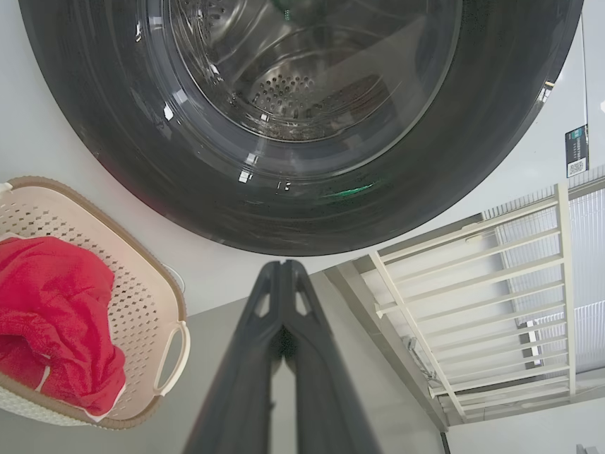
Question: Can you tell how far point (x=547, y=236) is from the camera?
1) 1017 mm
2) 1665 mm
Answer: 2) 1665 mm

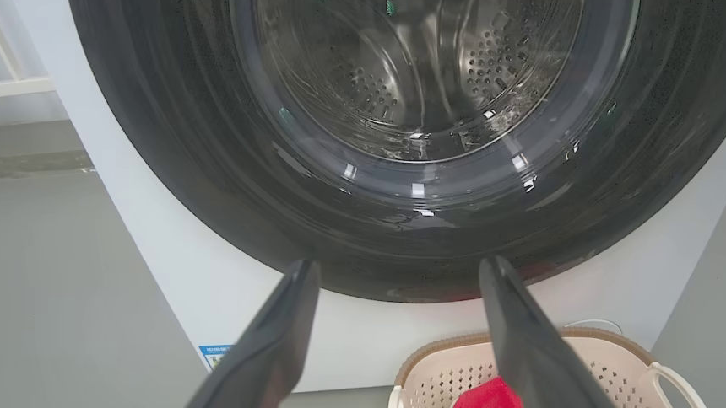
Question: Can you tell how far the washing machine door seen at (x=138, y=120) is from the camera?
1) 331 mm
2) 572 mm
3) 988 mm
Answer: 1) 331 mm

